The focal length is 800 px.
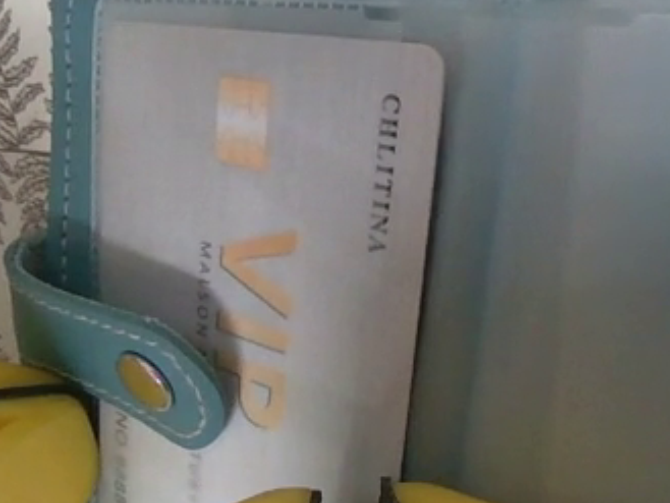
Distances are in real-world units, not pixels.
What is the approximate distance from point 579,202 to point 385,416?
0.03 metres

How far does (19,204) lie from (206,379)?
60mm

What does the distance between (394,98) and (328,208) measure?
0.01 m

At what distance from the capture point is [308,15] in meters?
0.09

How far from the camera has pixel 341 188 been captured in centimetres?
9.1

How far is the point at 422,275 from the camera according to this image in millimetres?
87

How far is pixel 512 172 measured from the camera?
0.268 feet

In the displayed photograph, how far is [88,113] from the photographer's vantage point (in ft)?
0.38

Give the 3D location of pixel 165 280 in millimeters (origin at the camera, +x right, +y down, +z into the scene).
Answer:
(-23, 4, 109)

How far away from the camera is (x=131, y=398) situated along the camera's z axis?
11.2 centimetres

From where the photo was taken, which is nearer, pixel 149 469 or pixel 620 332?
pixel 620 332

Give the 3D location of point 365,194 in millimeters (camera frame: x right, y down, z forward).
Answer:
(3, -6, 89)

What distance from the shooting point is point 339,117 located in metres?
0.09

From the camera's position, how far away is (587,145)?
77 mm

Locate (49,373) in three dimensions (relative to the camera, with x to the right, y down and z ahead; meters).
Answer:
(-0.045, 0.019, 0.126)

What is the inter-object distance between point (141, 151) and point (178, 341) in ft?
0.09

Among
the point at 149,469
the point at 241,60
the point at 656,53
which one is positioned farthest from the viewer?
the point at 149,469

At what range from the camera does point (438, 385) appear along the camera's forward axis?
0.09 metres

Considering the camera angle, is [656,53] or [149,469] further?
[149,469]

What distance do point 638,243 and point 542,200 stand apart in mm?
10

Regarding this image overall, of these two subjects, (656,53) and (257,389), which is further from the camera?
(257,389)

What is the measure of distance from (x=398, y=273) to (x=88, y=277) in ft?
0.18

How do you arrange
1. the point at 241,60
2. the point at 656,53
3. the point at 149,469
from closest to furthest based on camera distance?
the point at 656,53 < the point at 241,60 < the point at 149,469
